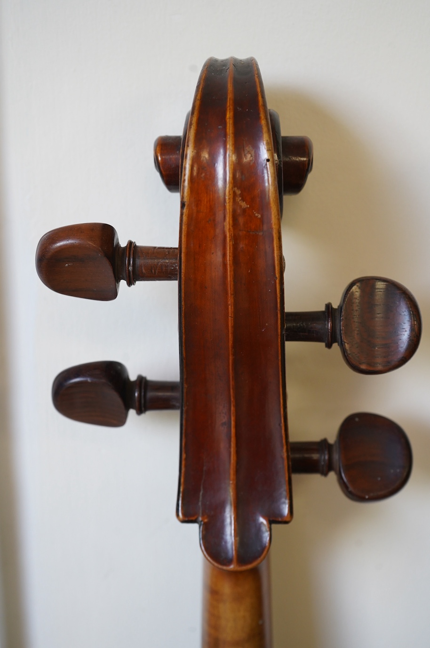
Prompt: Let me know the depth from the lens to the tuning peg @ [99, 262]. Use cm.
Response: about 25.5 cm

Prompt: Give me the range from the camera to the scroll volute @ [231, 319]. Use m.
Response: about 0.239 m

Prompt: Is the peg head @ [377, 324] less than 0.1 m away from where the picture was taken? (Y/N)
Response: N

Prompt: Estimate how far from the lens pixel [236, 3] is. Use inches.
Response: about 12.6 in

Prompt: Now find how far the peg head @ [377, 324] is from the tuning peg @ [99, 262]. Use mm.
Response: about 114 mm

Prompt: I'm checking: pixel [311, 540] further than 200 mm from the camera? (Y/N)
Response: Y

